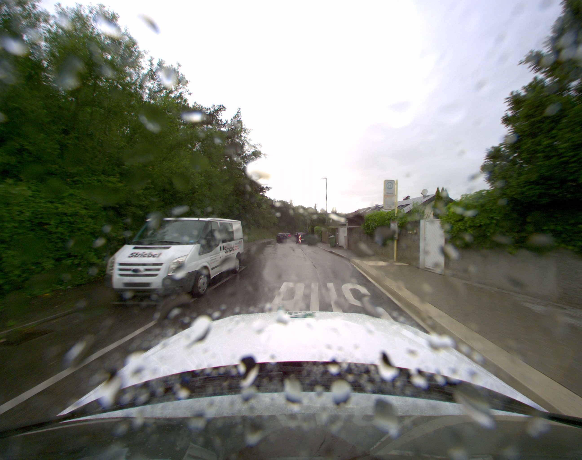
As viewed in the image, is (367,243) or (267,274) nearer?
(267,274)

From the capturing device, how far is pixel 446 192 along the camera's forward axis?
20.4 meters

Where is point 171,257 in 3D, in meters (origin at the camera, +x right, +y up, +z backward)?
(-2.61, -0.59, -4.61)

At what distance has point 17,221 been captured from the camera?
16.6ft

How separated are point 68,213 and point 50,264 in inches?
55.0

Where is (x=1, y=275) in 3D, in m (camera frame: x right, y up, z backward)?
(-6.03, -0.96, -4.47)

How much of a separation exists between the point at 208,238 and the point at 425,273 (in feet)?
22.2

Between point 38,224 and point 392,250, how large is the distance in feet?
40.1

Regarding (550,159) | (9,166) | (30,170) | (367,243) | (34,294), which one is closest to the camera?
(550,159)

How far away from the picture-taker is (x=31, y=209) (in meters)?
5.33

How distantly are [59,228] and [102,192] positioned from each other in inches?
55.4

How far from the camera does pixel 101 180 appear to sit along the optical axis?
22.4ft

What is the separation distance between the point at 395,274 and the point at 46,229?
377 inches

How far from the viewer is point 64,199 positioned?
5940 mm

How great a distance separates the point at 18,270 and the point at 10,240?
69 centimetres

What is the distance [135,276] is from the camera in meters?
4.42

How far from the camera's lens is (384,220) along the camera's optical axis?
10.8m

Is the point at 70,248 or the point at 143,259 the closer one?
the point at 143,259

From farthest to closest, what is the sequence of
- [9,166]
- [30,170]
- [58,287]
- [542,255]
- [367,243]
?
1. [367,243]
2. [30,170]
3. [9,166]
4. [58,287]
5. [542,255]

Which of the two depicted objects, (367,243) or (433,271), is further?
(367,243)

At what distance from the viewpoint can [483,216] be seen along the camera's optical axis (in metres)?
5.12

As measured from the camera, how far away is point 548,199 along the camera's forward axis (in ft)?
12.5

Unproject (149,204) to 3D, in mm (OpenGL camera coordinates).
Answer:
(-5334, 855, -7959)
